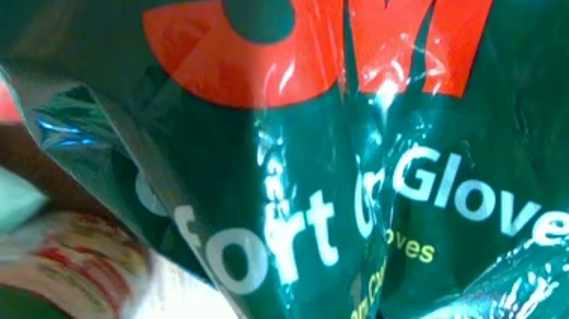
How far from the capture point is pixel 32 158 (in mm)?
217

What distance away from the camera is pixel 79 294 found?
187 mm

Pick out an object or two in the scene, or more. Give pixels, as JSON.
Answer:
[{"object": "dark green plastic glove packet", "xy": [349, 106]}]

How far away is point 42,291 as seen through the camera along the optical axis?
178 millimetres

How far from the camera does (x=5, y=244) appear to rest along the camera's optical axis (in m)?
0.200

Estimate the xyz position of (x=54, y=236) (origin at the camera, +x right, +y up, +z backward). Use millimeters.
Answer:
(-91, -31, -205)

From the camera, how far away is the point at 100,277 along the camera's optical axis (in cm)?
19.9

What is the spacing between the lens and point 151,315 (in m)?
0.242

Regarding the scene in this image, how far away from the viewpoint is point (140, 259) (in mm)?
225

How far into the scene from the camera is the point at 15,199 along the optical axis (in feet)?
0.698

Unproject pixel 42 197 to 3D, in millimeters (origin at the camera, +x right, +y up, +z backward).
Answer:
(-102, -16, -218)
